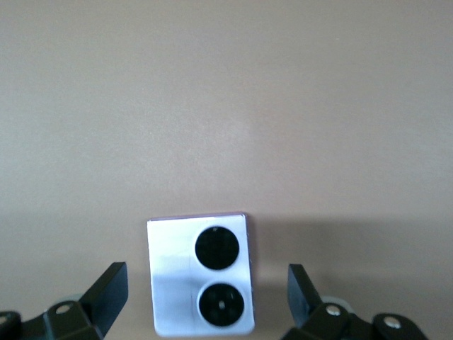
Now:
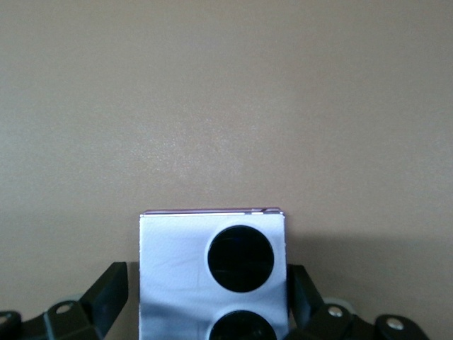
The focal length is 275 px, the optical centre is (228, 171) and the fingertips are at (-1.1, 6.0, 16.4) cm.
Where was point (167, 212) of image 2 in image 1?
[166, 218]
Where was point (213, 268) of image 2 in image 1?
[199, 256]
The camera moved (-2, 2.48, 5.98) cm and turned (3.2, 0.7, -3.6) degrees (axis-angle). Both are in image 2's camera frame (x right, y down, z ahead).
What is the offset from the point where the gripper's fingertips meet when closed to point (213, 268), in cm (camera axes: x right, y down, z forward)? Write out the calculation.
Match in image 1: (199, 256)
Lens distortion: small
Without the rotation = (199, 256) rotated by (-3.2, -0.7, 3.6) degrees = (189, 271)
Disparity in x = 189 - 213 = -24 px
Pixels from centre = 189 - 228 = -39 px
Depth = (focal length · move right - pixels from centre · move ahead) / disparity = (275 · (-2) - (-39) · 5.98) / (-24) = (-550 - (-233.22)) / (-24) = -316.78 / (-24) = 13.2 cm
Right of the camera = (x - centre x) · depth / focal length = (213 - 228) · 13.2 / 275 = -0.7 cm
Down from the camera = (y - centre y) · depth / focal length = (268 - 171) · 13.2 / 275 = 4.7 cm
From the fingertips = (right, down, depth) - fingertips = (-0.7, 4.7, 13.2) - (-1.1, 6.0, 16.4) = (0.4, -1.3, -3.2) cm
Between the fingers? maybe
